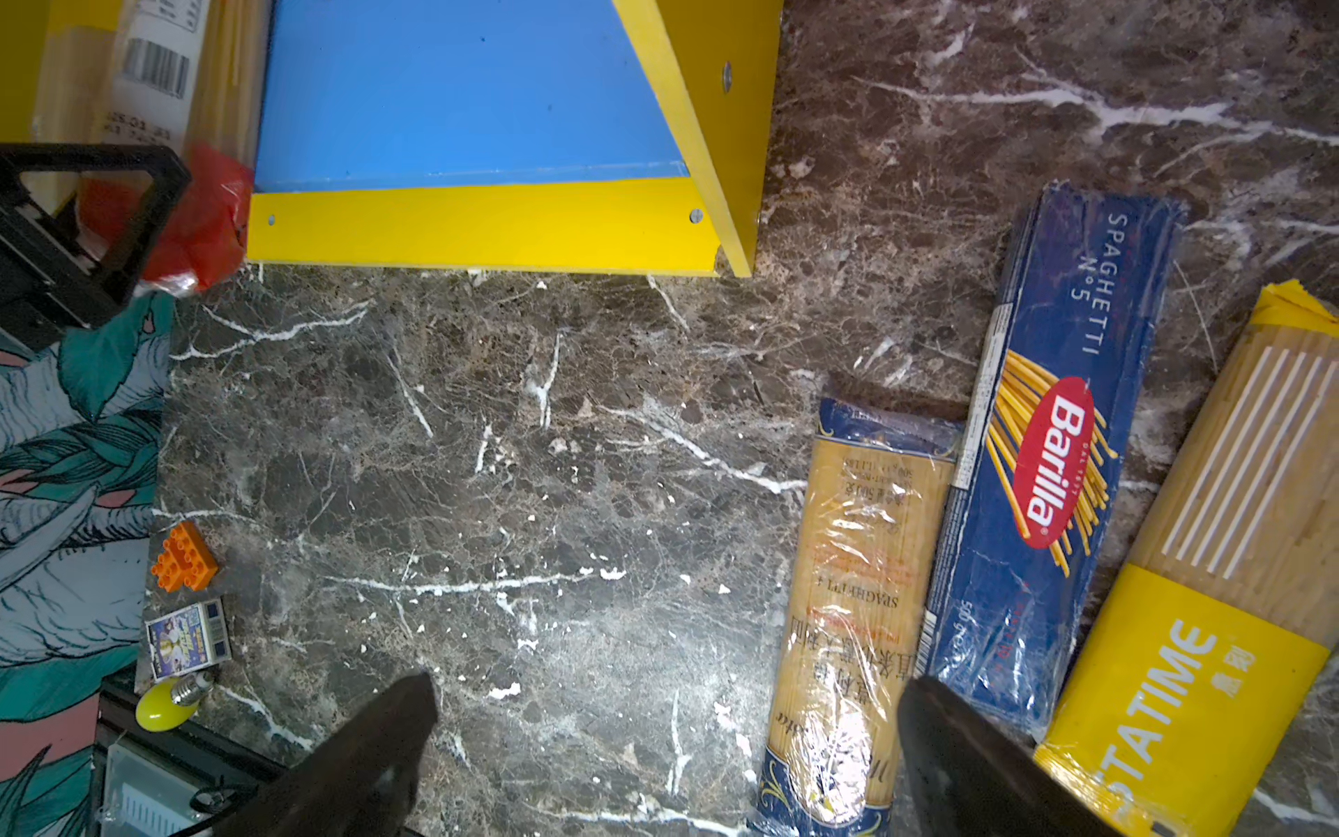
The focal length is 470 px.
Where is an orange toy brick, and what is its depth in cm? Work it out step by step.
Position in the image: (186, 556)
Edges: (166, 537), (197, 591)
Span in pixels = sqrt((197 - 166)**2 + (591 - 537)**2) = 62 px
True span ~ 6.3 cm
Distance from the camera = focal length * true span / span in pixels = 470 * 6.3 / 62 = 47.8 cm
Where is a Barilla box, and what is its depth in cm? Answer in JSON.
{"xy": [1044, 465], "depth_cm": 24.0}
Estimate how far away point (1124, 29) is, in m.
0.27
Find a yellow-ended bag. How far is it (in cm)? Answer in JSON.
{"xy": [1218, 552], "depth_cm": 23.4}
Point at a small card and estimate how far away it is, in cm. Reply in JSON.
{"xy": [190, 636], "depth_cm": 47.3}
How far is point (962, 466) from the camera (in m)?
0.27
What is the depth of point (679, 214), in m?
0.34
